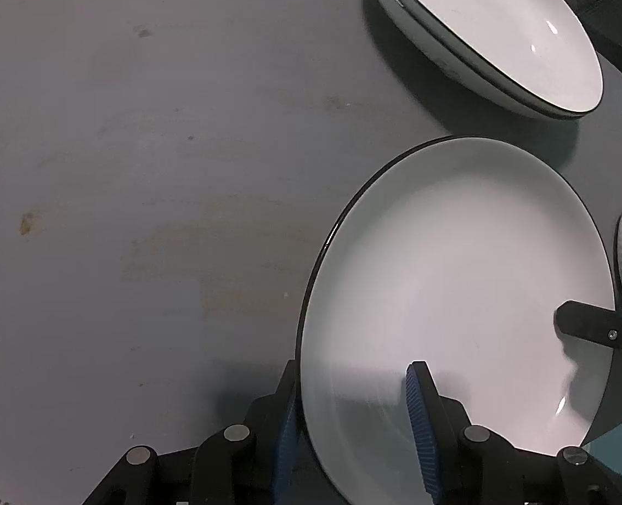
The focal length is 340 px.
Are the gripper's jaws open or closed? Open
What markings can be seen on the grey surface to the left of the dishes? Brownish stains and small specks
Please tell me the depth of the spot at pixel (586, 424) as seen from the camera. Reply in plain English. Estimated at 10.7 centimeters.
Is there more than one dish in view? Yes, there is more than one dish in view.
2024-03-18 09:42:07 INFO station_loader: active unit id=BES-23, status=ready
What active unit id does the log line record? The active unit id is BES-23.
